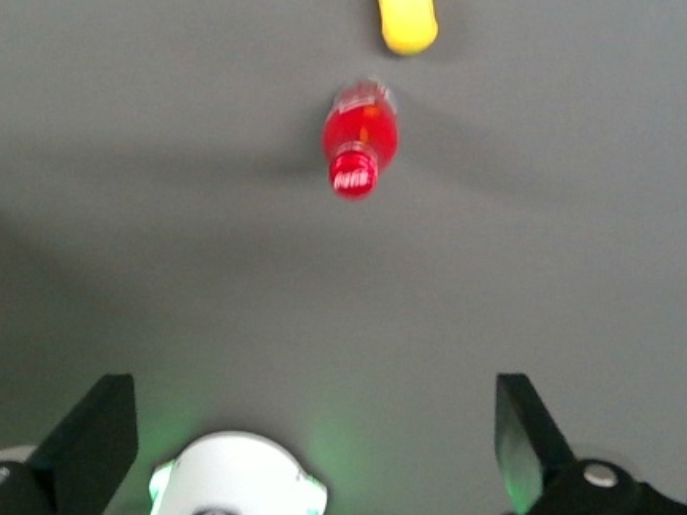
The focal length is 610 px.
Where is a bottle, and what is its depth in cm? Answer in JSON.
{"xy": [359, 135], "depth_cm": 38.1}
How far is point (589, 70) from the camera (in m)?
0.503
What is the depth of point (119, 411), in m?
0.134
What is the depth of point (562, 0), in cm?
48.6
